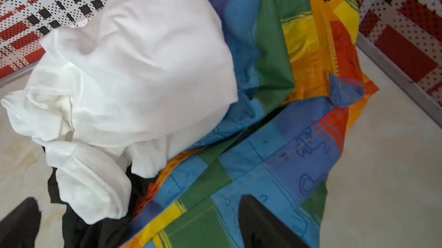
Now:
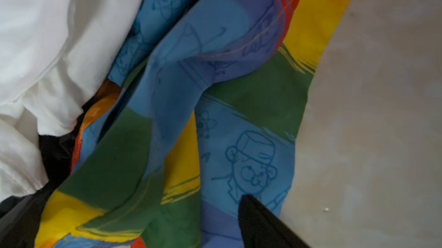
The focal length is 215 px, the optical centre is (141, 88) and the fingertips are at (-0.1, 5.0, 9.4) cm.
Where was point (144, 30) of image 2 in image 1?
[222, 131]
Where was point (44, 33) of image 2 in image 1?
[168, 113]
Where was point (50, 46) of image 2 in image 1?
[171, 123]
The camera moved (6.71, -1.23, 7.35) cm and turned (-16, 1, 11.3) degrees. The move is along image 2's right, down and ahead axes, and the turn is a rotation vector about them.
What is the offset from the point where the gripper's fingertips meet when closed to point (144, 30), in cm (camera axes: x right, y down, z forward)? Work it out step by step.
Match in image 1: (222, 131)
Lens distortion: small
With the camera's turn undone = (222, 131) rotated by (16, -1, -11.3) degrees = (218, 55)
Disparity in x = 218 - 144 = 74 px
Pixels from centre = 218 - 141 = 77 px
Depth = (focal length * move right - pixels from centre * move ahead) / disparity = (215 * 6.71 - 77 * 7.35) / 74 = (1442.65 - 565.95) / 74 = 876.7 / 74 = 11.8 cm
Right of the camera ≈ 0.2 cm
Down from the camera ≈ -3.0 cm
Offset = (right, down, depth) - fingertips = (0.2, -3.0, 11.8) - (-0.1, 5.0, 9.4) = (0.3, -8.0, 2.4) cm
Between the fingers? no
